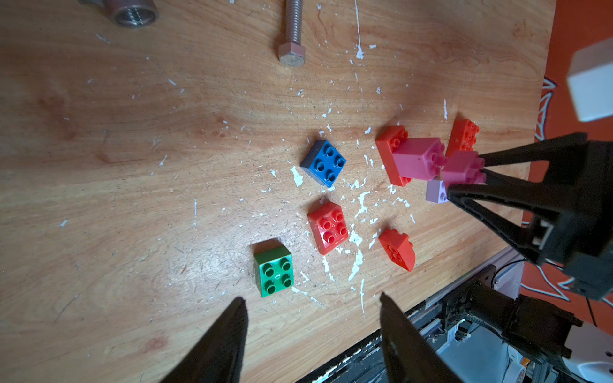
Compared with the grey bolt at (292, 52), is the metal pipe fitting at (132, 13) on the right or the left in the picture? Answer in JSON.
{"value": "left"}
The green brick at (269, 261) is where the metal pipe fitting at (132, 13) needs to go. Does it have to move closer to the camera or farther from the camera? Answer in JSON.
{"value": "farther"}
Along the horizontal axis of the image, is the metal pipe fitting at (132, 13) left or right of the green brick at (269, 261)? Answer in JSON.
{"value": "left"}
If the grey bolt at (292, 52) were slid to the green brick at (269, 261), which way would it move in the image, down or up? Answer in JSON.
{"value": "down"}
Is the measured width of the green brick at (269, 261) below 60mm? Answer in JSON.
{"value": true}
in the photo, does the green brick at (269, 261) have to go down or up to get to the metal pipe fitting at (132, 13)? Answer in JSON.
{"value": "up"}
